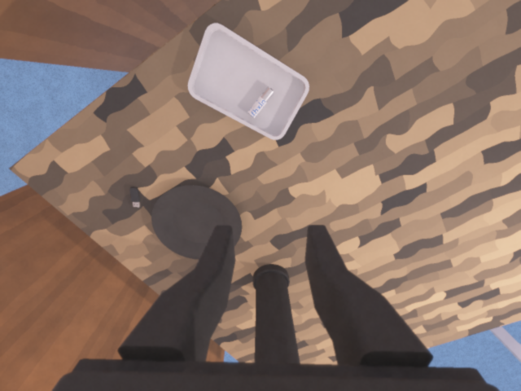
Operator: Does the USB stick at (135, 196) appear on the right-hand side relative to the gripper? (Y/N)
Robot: N
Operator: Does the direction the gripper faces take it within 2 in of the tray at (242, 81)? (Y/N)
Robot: N
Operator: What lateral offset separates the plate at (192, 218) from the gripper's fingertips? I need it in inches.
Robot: left by 6.2 in
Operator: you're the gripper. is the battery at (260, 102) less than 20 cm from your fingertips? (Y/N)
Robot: N
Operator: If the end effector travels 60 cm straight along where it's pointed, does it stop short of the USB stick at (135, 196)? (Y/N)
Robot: N
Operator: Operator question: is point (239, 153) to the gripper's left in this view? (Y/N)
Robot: Y
